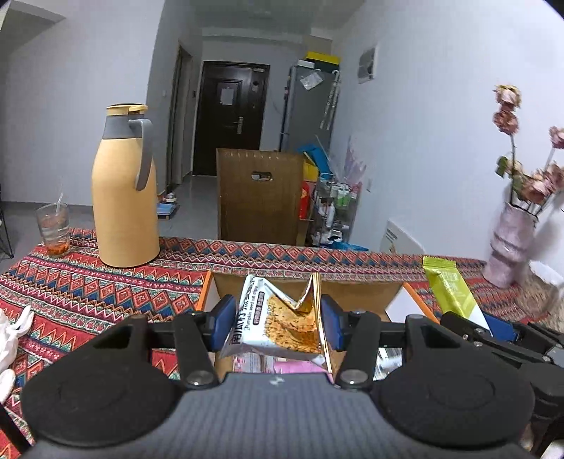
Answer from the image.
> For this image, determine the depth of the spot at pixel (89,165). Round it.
I'd say 226 cm.
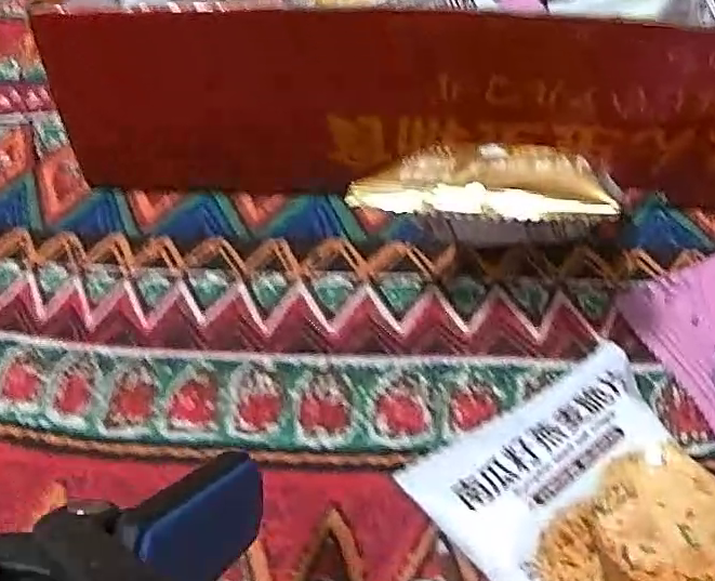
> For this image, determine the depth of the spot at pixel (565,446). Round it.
I'd say 18 cm.
